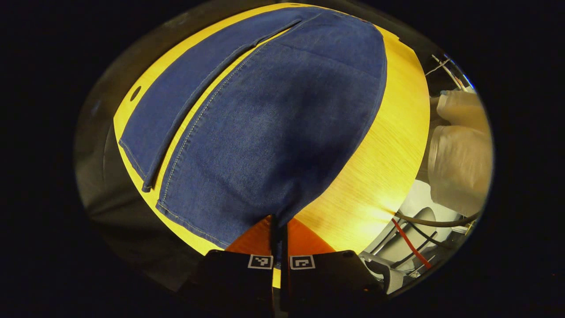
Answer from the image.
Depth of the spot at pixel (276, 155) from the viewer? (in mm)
132 mm
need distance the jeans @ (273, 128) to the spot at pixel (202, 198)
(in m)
0.106 m
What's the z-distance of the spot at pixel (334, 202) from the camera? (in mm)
120 mm
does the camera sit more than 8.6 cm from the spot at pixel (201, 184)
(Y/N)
Y
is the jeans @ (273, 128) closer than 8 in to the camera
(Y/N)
Y
